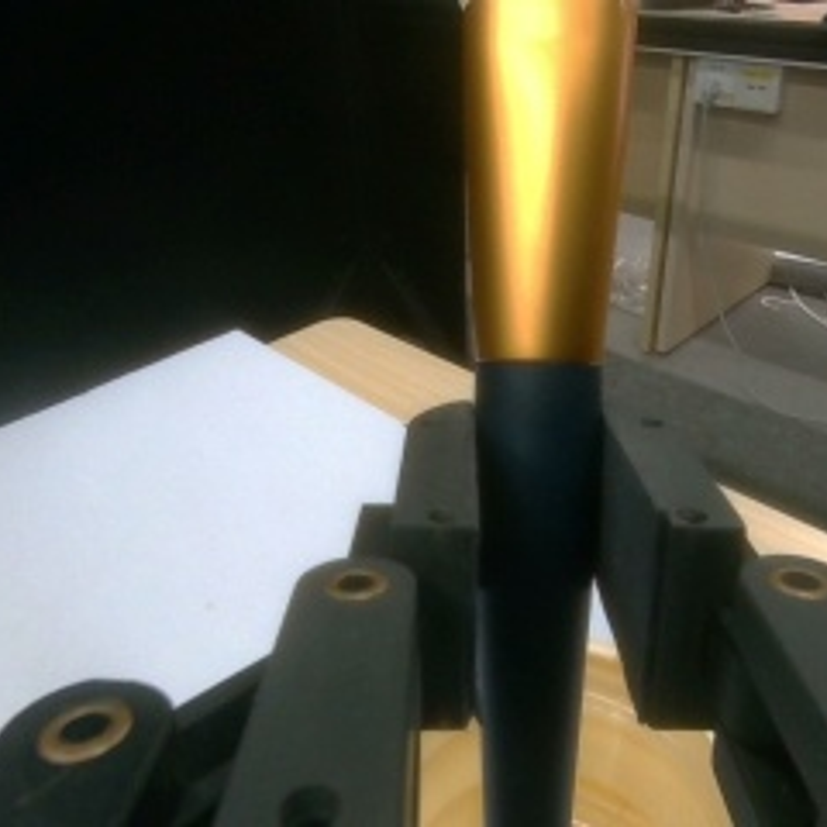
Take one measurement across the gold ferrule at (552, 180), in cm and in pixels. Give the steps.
True size ≈ 1.6 cm
Opposite edges: (470, 180), (618, 180)
Size in pixels = 618 − 470 = 148 px
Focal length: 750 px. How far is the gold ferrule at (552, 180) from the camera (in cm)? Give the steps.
Depth = focal length × true size / size in pixels = 750 × 1.6 / 148 = 8.1 cm
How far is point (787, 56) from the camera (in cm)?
101.2
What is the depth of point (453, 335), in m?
1.546
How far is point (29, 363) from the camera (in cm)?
80.9
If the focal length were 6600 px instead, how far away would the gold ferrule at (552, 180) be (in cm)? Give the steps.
Depth = focal length × true size / size in pixels = 6600 × 1.6 / 148 = 71.4 cm
